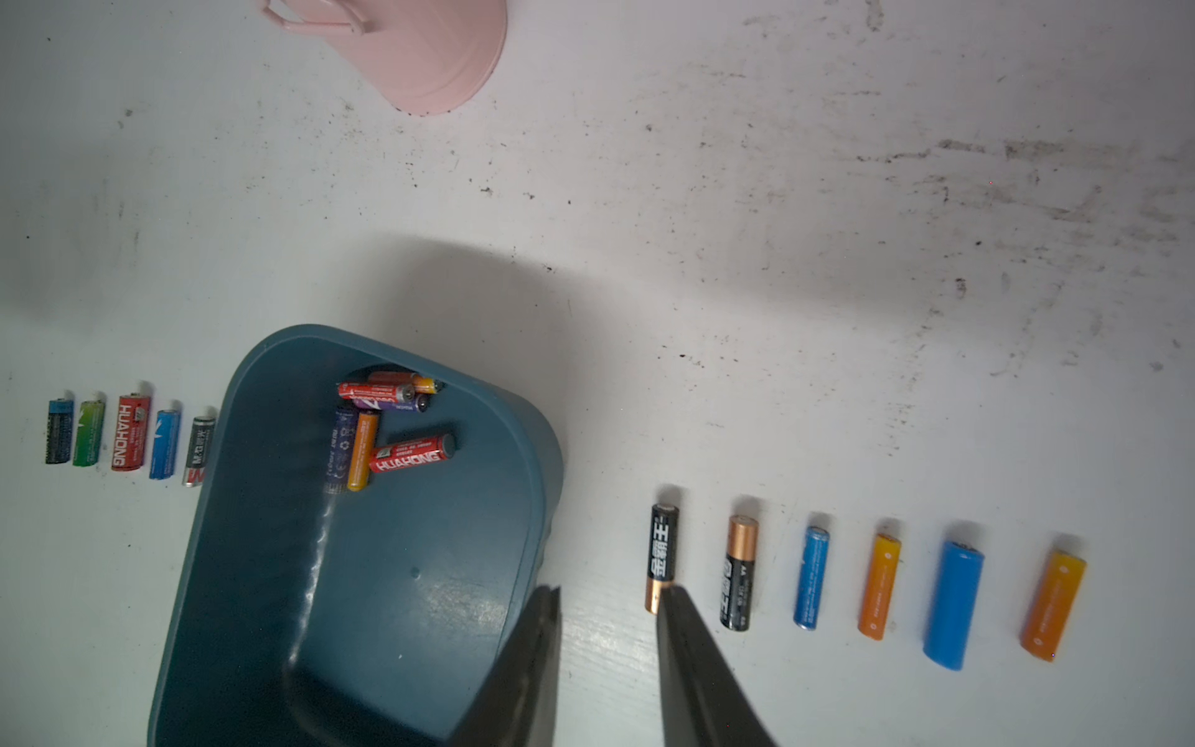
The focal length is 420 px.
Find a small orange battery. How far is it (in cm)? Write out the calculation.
Location: (367, 424)
Edge pixels: (356, 491), (370, 410)
Apparent size = sqrt((370 - 356)^2 + (491 - 410)^2) = 82 px
Physical size ≈ 4.5 cm
Depth = focal length * physical size / apparent size = 420 * 4.5 / 82 = 23.0 cm
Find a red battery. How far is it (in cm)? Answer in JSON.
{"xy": [134, 406], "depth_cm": 28.5}
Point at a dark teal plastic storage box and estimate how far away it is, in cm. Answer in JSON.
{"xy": [350, 602], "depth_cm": 25.3}
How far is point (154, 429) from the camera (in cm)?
29.0
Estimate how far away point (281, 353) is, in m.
0.199
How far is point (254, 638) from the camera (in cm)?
23.6
